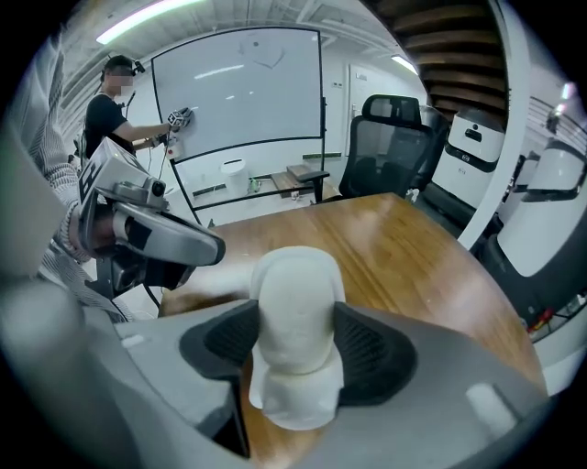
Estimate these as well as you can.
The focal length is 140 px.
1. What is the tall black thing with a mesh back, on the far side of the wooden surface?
It is an office chair.
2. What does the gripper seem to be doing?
Holding a white object over a table
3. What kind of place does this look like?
An indoor office or lab
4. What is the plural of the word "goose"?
Geese
5. From where the camera is, is the spot at x=395, y=128 the more distant one compared to pixel x=359, y=136? Return a boolean.
False
6. What is the direct line distance between the table at x=412, y=256 and the spot at x=395, y=128? Roughly is fine.
About 79 centimetres.
